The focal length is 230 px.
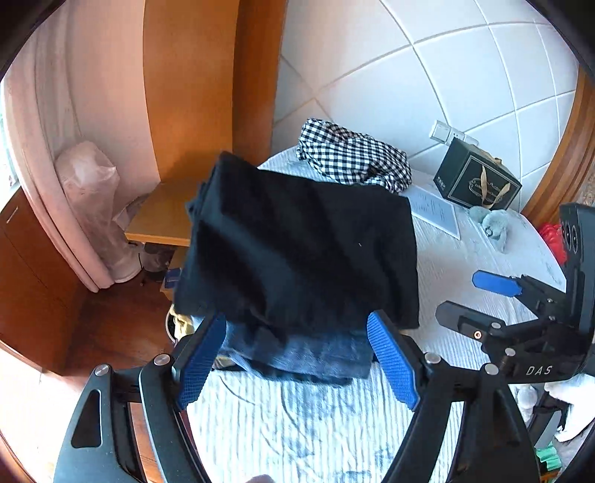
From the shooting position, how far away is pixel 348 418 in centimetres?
21.0

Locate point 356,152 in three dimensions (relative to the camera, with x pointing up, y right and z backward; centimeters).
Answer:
(23.5, 14.5, -49.5)

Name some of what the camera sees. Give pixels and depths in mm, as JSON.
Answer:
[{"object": "crumpled black-and-white checked garment", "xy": [353, 156], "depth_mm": 485}, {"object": "wooden shelf", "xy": [163, 212], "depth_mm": 686}, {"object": "folded black garment", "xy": [297, 245], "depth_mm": 196}, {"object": "grey plush toy", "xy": [490, 222], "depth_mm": 479}, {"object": "dark gift box", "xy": [475, 182], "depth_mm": 490}]

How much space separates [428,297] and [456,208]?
0.379m

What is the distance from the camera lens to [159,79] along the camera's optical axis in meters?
0.472

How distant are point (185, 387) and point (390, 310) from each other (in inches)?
6.96

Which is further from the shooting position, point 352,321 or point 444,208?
point 444,208

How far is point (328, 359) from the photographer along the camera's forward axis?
0.187 meters

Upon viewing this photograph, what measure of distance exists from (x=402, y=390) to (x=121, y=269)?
1.449 metres

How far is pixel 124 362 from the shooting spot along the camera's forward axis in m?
0.807

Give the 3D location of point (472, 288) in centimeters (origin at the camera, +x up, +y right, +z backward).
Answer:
(-7.4, 35.9, -35.7)

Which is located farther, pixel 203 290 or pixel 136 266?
pixel 136 266

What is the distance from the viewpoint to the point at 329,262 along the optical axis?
0.639ft

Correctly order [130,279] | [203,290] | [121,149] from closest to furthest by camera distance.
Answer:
[203,290]
[121,149]
[130,279]

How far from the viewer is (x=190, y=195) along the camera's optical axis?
0.746 m

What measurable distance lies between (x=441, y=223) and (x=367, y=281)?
41.1cm

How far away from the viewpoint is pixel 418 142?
72.5cm

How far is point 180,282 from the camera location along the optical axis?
17.4cm
